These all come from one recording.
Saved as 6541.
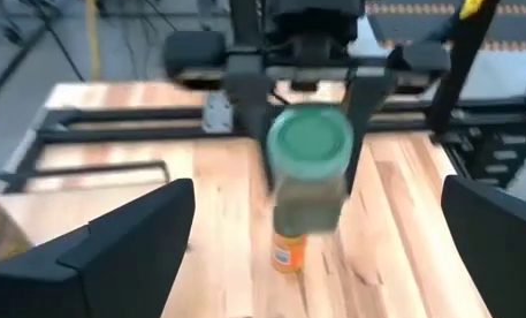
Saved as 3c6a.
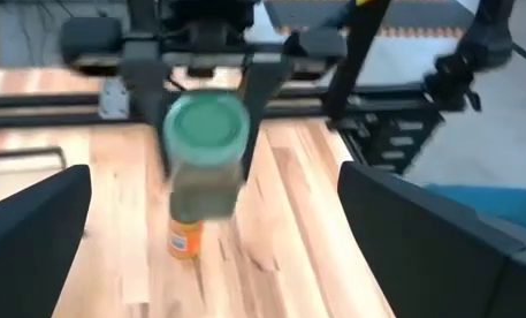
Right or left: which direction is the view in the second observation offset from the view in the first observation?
right
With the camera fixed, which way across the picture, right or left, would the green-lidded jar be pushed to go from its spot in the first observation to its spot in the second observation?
left
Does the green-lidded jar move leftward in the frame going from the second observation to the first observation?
no
